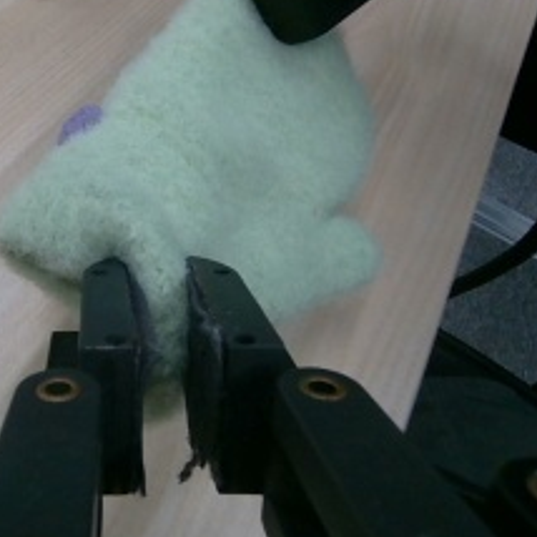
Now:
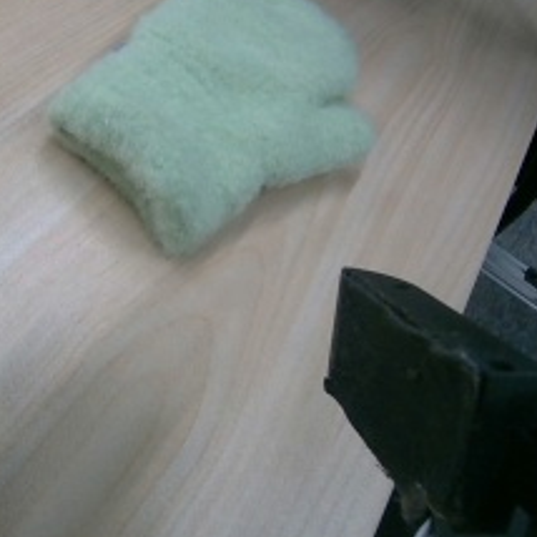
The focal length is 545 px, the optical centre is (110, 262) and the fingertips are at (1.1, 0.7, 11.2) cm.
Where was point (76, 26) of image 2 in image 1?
[24, 83]
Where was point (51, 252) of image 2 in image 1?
[13, 326]
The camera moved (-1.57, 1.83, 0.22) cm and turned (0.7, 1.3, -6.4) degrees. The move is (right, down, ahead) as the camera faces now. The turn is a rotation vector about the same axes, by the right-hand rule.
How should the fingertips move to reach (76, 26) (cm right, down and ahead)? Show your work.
Match in image 1: (24, 83)
Lens distortion: small
Corrected for the turn = (24, 83) rotated by (-0.7, -1.3, 6.4) degrees = (32, 81)
Shift in y = 81 - 26 = 55 px
Pixels from centre = 81 - 262 = -181 px
Depth = (focal length * move down - pixels from centre * move ahead) / shift = (545 * 1.83 - (-181) * 0.22) / 55 = (997.35 - (-39.82)) / 55 = 1037.17 / 55 = 18.9 cm
Right of the camera = (x - centre x) * depth / focal length = (76 - 110) * 18.9 / 545 = -1.2 cm
Down from the camera = (y - centre y) * depth / focal length = (26 - 262) * 18.9 / 545 = -8.2 cm
From the fingertips = (right, down, depth) - fingertips = (-1.2, -8.2, 18.9) - (1.1, 0.7, 11.2) = (-2.3, -8.9, 7.7) cm
Between the fingers? no
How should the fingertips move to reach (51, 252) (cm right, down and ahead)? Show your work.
Match in image 1: (13, 326)
Lens distortion: small
Corrected for the turn = (13, 326) rotated by (-0.7, -1.3, 6.4) degrees = (-7, 321)
Shift in y = 321 - 252 = 69 px
Pixels from centre = 321 - 262 = 59 px
Depth = (focal length * move down - pixels from centre * move ahead) / shift = (545 * 1.83 - 59 * 0.22) / 69 = (997.35 - 12.98) / 69 = 984.37 / 69 = 14.3 cm
Right of the camera = (x - centre x) * depth / focal length = (51 - 110) * 14.3 / 545 = -1.5 cm
Down from the camera = (y - centre y) * depth / focal length = (252 - 262) * 14.3 / 545 = -0.3 cm
From the fingertips = (right, down, depth) - fingertips = (-1.5, -0.3, 14.3) - (1.1, 0.7, 11.2) = (-2.6, -1.0, 3.1) cm
Between the fingers? no
